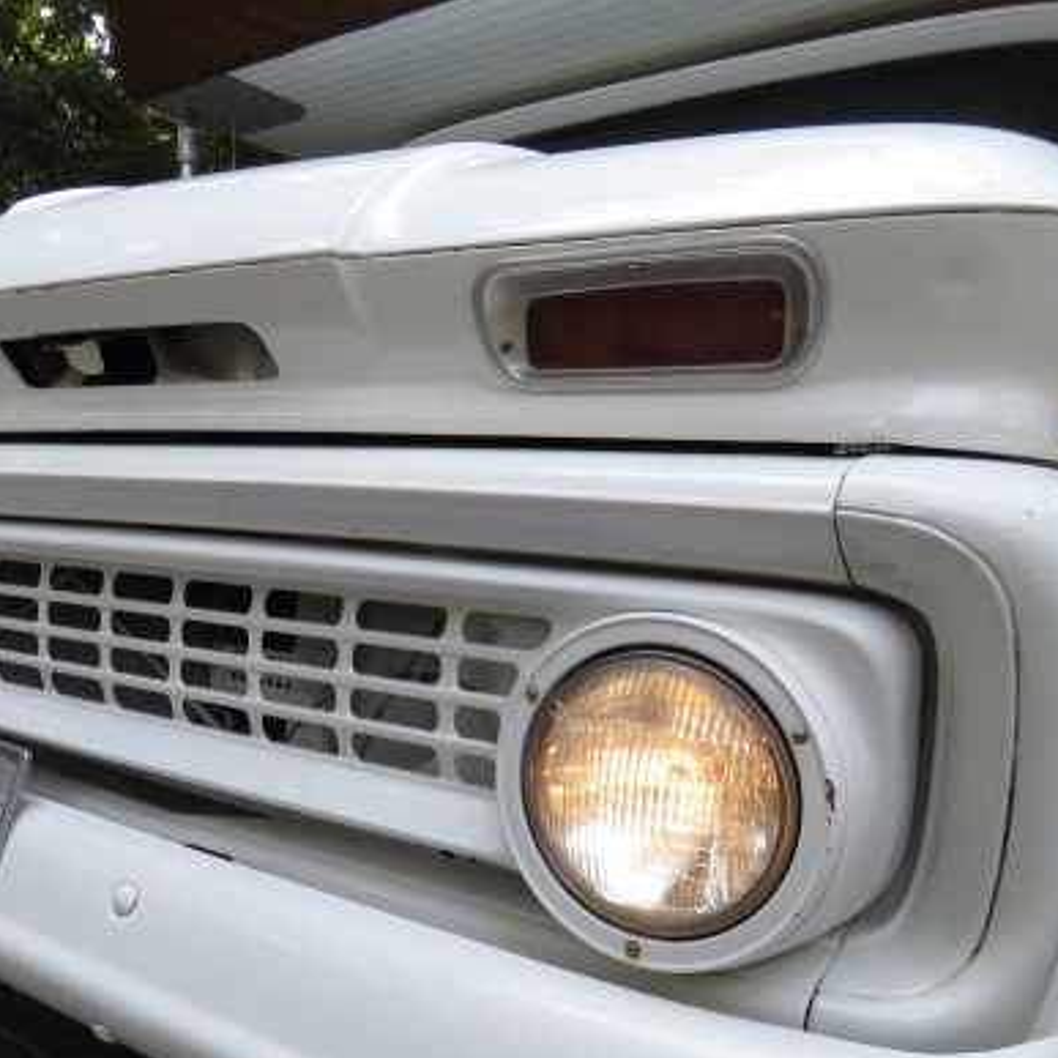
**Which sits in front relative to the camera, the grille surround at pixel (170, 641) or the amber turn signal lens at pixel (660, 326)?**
the amber turn signal lens

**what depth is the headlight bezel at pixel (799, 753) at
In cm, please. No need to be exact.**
approximately 108 centimetres

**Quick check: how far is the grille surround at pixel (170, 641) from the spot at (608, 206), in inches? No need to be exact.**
approximately 21 inches

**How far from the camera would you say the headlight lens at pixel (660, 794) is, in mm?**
approximately 1123 millimetres

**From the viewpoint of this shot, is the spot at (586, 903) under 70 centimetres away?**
no

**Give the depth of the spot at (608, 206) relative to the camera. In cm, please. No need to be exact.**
approximately 116 centimetres

